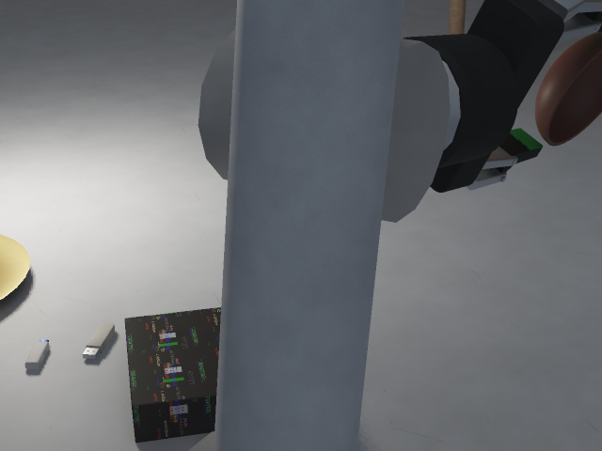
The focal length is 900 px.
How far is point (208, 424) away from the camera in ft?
2.306

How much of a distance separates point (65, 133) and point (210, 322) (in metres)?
0.695

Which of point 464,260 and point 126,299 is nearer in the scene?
point 126,299

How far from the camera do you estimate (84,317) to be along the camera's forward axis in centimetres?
87.4

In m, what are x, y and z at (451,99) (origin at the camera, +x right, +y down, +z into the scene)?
(0.078, -0.066, 0.471)

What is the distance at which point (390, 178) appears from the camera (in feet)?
1.381

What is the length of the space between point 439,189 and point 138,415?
0.295 m

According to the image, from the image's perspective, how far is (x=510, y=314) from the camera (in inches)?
34.28

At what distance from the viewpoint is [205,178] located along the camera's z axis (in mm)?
1206

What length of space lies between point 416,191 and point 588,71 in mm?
284

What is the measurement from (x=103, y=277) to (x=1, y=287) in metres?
0.103

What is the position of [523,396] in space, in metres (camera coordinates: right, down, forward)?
(0.184, 0.142, 0.747)

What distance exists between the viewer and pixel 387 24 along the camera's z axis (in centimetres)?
33.9

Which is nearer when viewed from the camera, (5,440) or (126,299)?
(5,440)

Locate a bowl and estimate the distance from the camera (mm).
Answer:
(578,96), 672 mm

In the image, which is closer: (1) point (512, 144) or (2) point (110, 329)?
(1) point (512, 144)

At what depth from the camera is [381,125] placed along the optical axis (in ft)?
1.164

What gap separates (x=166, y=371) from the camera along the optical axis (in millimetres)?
724
